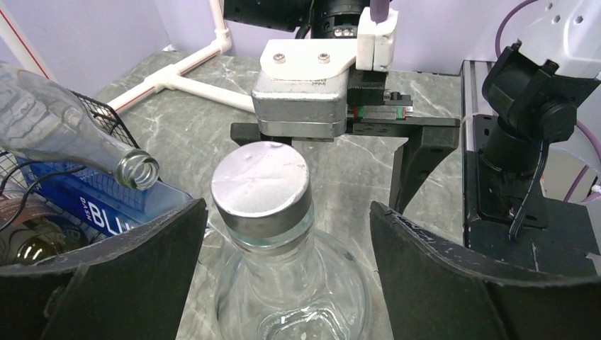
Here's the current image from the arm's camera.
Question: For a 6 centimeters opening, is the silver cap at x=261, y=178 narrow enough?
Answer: Yes.

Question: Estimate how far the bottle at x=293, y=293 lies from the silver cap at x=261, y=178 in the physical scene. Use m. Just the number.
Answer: 0.06

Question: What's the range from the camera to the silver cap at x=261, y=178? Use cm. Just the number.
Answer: 10

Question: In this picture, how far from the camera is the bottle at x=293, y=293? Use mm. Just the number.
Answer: 135

